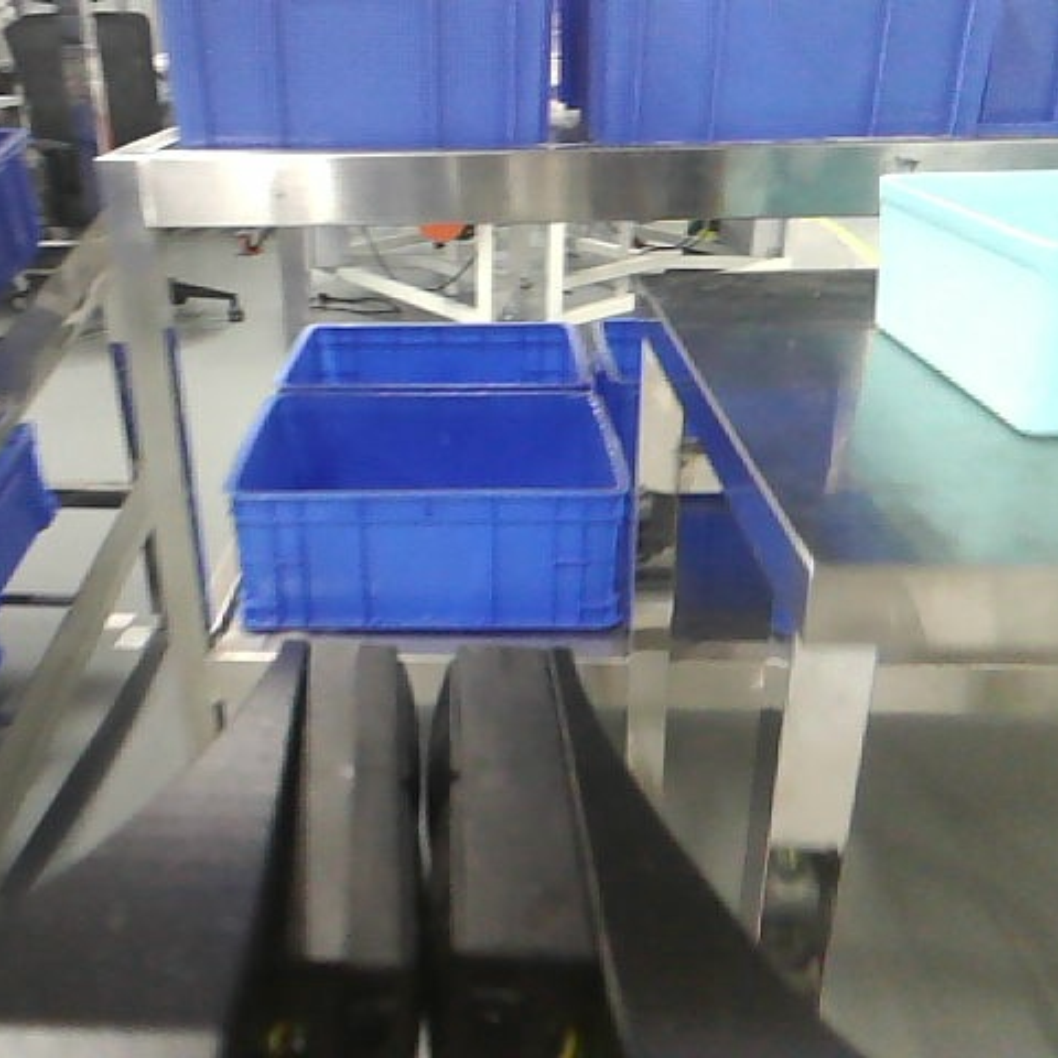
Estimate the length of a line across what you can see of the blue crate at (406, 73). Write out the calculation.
Physical size: about 30.8 cm
Endpoints: (173, 73), (547, 73)
Apparent size = 547 - 173 = 374 px
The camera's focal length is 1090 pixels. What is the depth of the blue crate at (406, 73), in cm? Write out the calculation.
Depth = focal length * physical size / apparent size = 1090 * 30.8 / 374 = 89.8 cm
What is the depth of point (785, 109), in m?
0.913
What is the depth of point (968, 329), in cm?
64.0
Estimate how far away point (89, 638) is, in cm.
151.8
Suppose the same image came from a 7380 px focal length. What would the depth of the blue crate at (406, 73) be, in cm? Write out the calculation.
Depth = focal length * physical size / apparent size = 7380 * 30.8 / 374 = 607.8 cm
